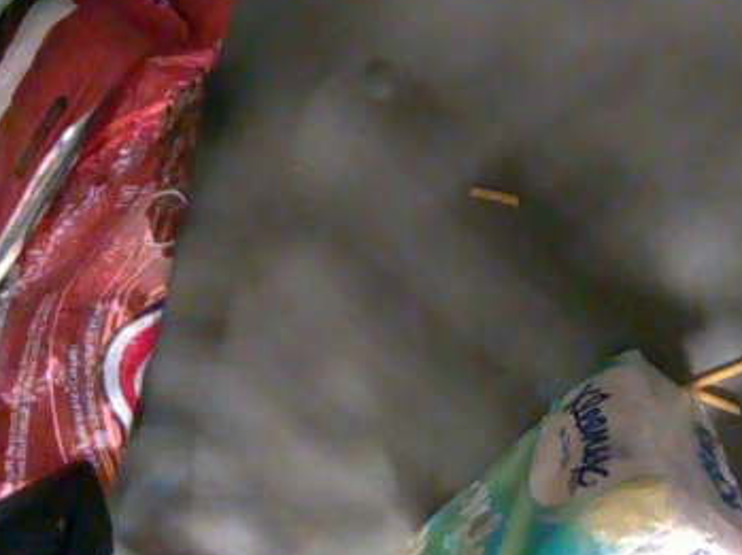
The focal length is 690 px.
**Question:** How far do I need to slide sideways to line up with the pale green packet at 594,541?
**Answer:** right: 0.023m

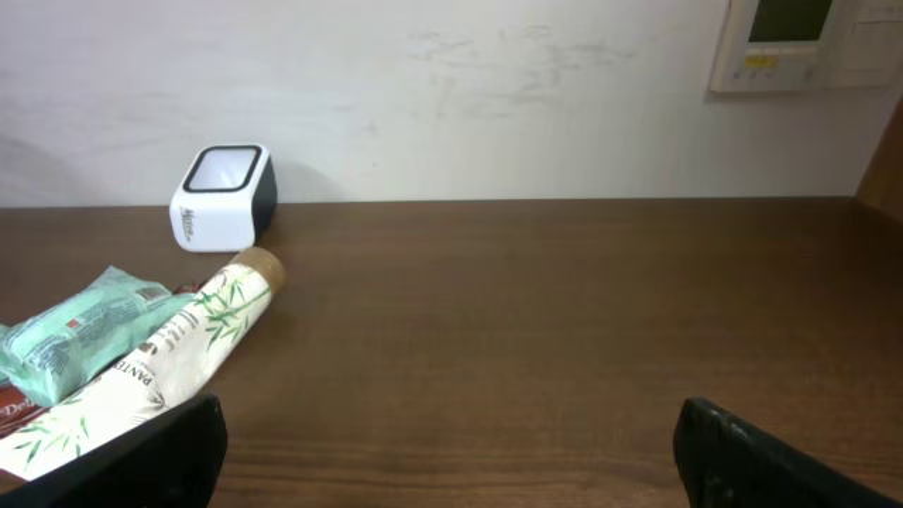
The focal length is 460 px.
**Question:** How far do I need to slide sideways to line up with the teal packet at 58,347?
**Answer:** left: 0.246m

